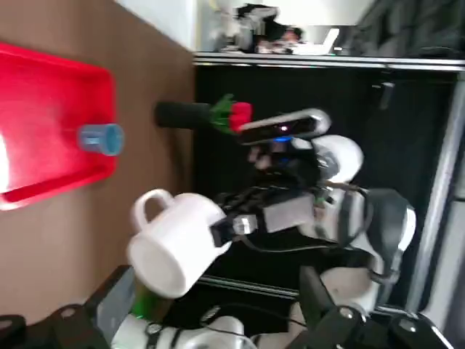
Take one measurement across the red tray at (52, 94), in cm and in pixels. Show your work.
True size: about 26.6 cm
Edge pixels: (57, 57), (57, 193)
Size in pixels = 193 - 57 = 136 px
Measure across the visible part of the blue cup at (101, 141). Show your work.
True size: about 6.5 cm
Edge pixels: (101, 124), (101, 153)
Size in pixels = 153 - 124 = 29 px
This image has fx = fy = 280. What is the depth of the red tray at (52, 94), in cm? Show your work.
Distance = focal length * true size / size in pixels = 280 * 26.6 / 136 = 54.8 cm
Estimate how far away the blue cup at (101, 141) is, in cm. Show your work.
Distance = focal length * true size / size in pixels = 280 * 6.5 / 29 = 62.8 cm
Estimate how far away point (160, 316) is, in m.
1.237
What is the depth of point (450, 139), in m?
1.196
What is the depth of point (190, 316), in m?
1.329
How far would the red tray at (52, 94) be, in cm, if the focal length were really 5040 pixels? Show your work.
Distance = focal length * true size / size in pixels = 5040 * 26.6 / 136 = 985.8 cm
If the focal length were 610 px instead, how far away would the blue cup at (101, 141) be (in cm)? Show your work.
Distance = focal length * true size / size in pixels = 610 * 6.5 / 29 = 136.7 cm
